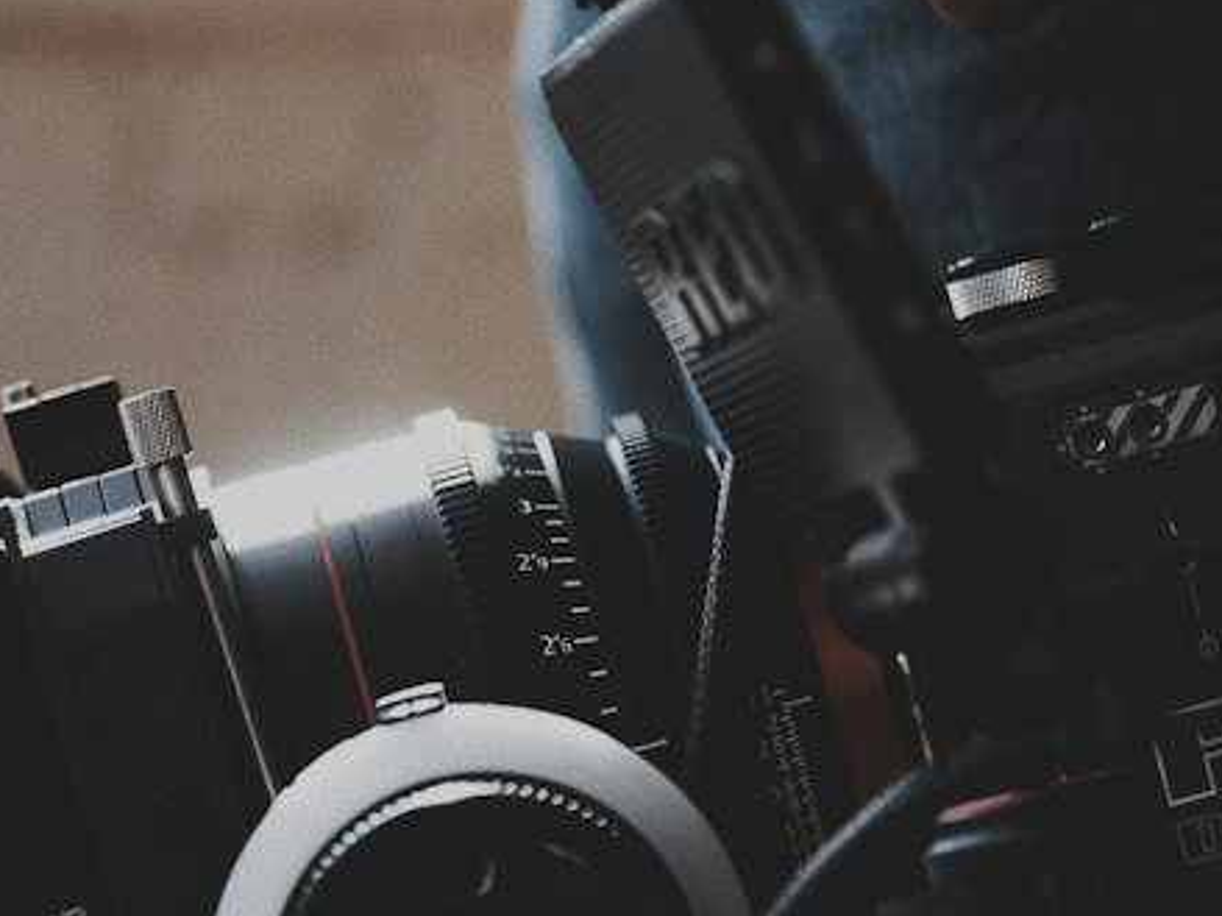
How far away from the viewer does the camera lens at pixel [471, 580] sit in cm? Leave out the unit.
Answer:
105
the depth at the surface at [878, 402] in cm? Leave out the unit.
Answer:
92
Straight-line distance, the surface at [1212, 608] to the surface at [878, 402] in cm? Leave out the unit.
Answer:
13
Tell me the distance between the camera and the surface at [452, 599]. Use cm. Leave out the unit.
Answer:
105
